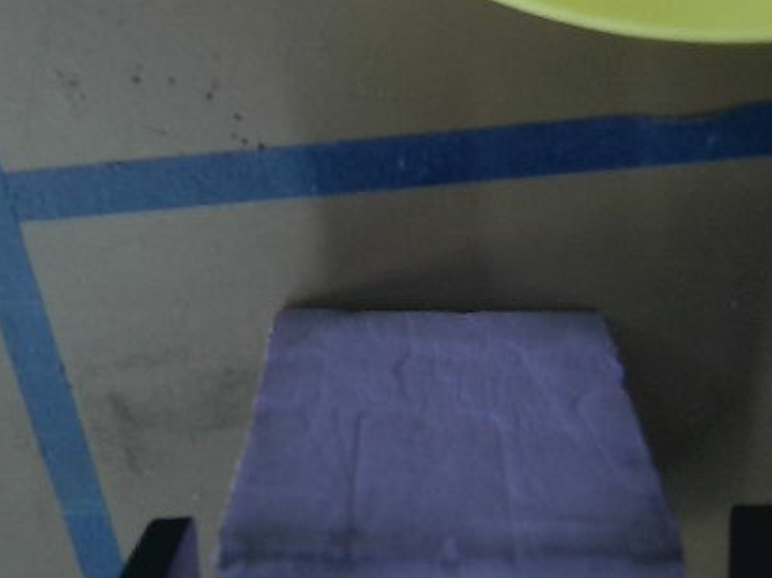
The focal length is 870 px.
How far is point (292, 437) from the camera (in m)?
0.136
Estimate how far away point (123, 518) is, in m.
0.193
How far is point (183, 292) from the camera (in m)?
0.168
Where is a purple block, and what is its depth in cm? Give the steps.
Pixel: (449, 497)
Edges: (236, 484), (659, 484)
Size in the image = 659 − 236 = 423 px
True size ≈ 6.2 cm
Depth = focal length × true size ÷ size in the image = 870 × 6.2 ÷ 423 = 12.8 cm
